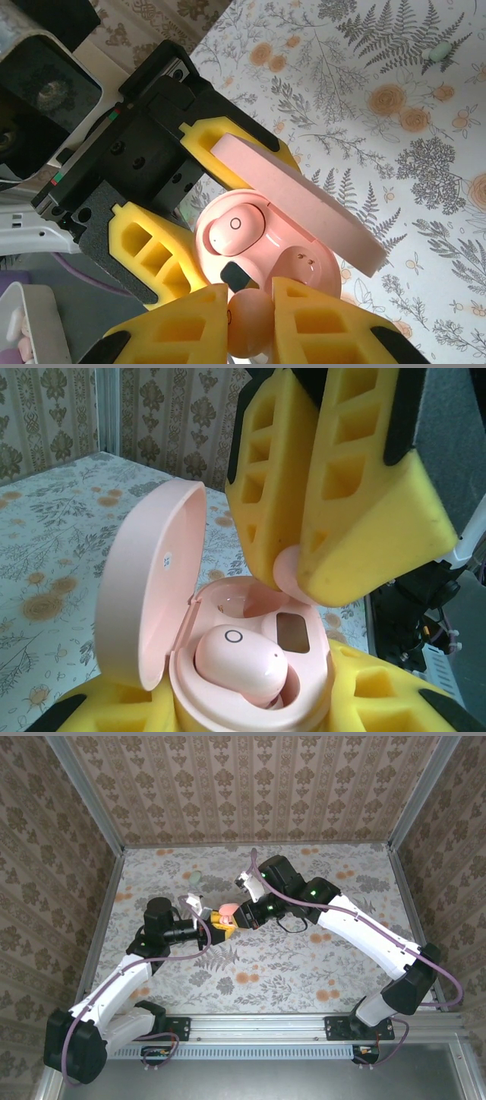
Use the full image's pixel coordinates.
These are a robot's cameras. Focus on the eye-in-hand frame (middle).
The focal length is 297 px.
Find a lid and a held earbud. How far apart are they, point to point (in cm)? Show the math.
Lid: at (144, 595), depth ~ 4.6 cm
Held earbud: at (287, 574), depth ~ 8.1 cm
Difference across the image ~ 2.7 cm
Depth difference = 8.1 - 4.6 = 3.5 cm
Distance = sqrt(difference across the image**2 + depth difference**2) = sqrt(2.7**2 + 3.5**2) = 4.4 cm
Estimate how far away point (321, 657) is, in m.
0.072
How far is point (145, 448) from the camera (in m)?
0.822
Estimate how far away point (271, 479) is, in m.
0.084
